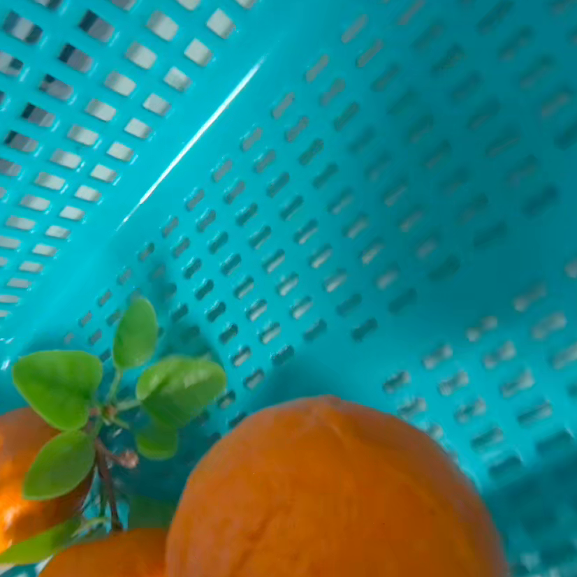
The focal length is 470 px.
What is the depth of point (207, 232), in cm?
19.0
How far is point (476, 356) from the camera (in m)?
0.148
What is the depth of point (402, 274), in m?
0.157
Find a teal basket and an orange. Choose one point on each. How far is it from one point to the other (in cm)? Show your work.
Teal basket: at (539, 172), depth ≈ 13.7 cm
Orange: at (339, 570), depth ≈ 6.3 cm
Gap in the image plane ≈ 9.4 cm
Depth gap = 13.7 - 6.3 = 7.4 cm
Distance = √(gap in the image plane² + depth gap²) = √(9.4² + 7.4²) = 12.0 cm
